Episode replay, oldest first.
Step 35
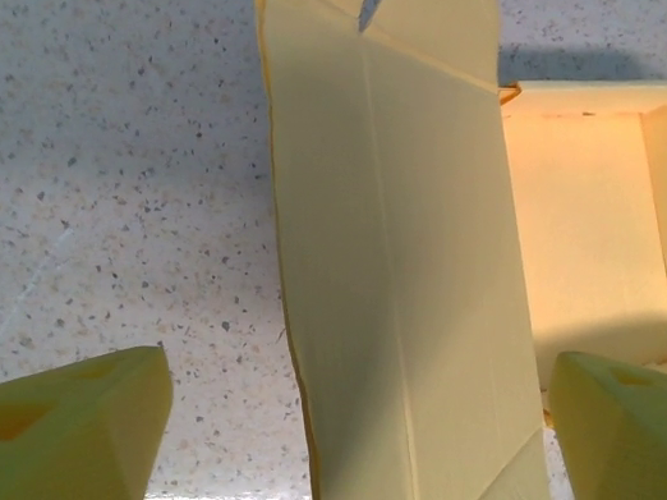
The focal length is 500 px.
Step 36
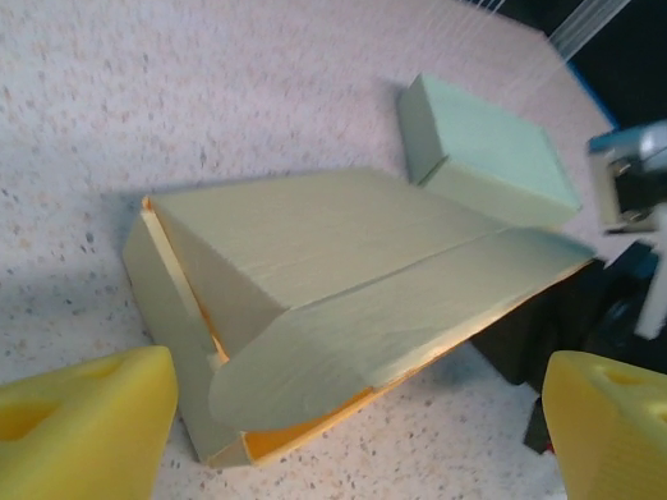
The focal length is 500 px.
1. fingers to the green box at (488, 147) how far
33.8 centimeters.
